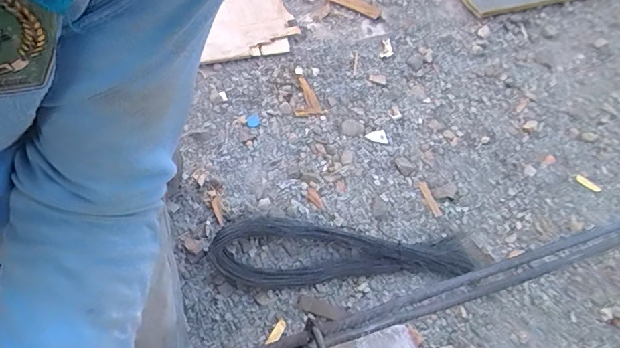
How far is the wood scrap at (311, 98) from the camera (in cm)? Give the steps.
Opposite edges: (302, 75), (302, 117)
True span ≈ 8.5 cm
Span in the image = 117 - 75 = 42 px
Focal length ≈ 450 px
Distance = focal length × true span / span in the image = 450 × 8.5 / 42 = 91.1 cm
